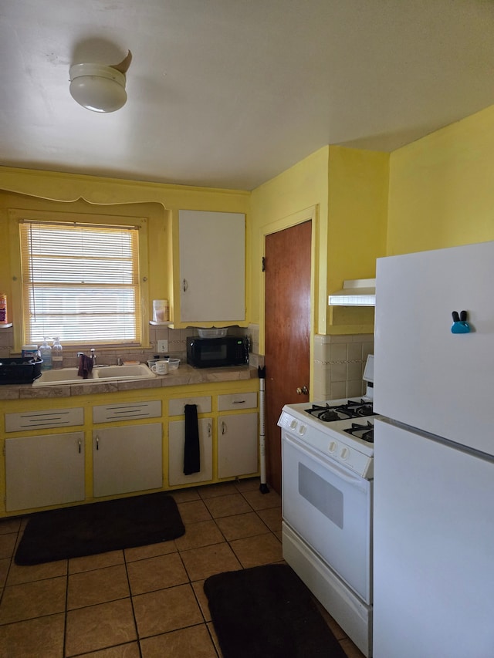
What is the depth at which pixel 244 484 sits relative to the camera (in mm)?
3490

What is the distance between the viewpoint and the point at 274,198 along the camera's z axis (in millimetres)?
3215

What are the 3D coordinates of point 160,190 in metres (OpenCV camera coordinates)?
(-0.69, -1.10, 3.44)

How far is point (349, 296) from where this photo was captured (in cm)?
232

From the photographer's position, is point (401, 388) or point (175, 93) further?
point (175, 93)

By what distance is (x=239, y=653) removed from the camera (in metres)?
1.84

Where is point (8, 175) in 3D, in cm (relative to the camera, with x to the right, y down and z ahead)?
(-167, -108, 303)

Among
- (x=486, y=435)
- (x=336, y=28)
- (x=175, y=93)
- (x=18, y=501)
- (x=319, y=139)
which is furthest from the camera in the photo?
(x=18, y=501)

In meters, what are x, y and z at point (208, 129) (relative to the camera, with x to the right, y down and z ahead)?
(-0.21, -1.08, 2.34)

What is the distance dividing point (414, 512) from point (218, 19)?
172 cm

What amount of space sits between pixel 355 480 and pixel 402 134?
6.01ft

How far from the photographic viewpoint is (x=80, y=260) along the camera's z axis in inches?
138

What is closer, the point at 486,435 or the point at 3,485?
the point at 486,435

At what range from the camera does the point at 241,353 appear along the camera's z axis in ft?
12.0

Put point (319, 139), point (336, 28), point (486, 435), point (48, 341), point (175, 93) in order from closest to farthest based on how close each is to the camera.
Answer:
point (486, 435) < point (336, 28) < point (175, 93) < point (319, 139) < point (48, 341)

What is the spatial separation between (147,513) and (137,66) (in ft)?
8.75

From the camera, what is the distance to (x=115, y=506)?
3.08 m

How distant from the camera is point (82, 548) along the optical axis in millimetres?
2605

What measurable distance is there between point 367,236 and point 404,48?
1213 millimetres

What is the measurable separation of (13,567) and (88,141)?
246 cm

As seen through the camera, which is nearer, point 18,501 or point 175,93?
point 175,93

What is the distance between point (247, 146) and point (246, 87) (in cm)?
74

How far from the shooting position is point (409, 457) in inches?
55.8
